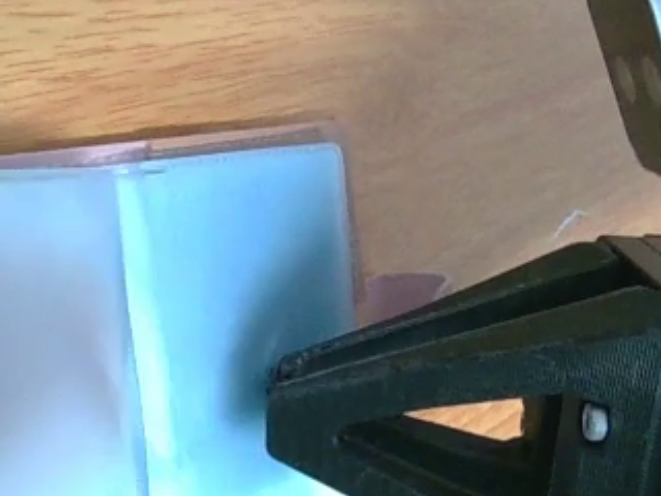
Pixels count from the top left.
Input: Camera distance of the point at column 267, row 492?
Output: Around 0.177m
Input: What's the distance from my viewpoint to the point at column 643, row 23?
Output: Around 0.142m
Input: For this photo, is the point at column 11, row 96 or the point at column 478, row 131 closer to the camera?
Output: The point at column 11, row 96
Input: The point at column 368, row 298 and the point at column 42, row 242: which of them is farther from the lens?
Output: The point at column 368, row 298
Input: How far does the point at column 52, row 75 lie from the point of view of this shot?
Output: Around 0.144m
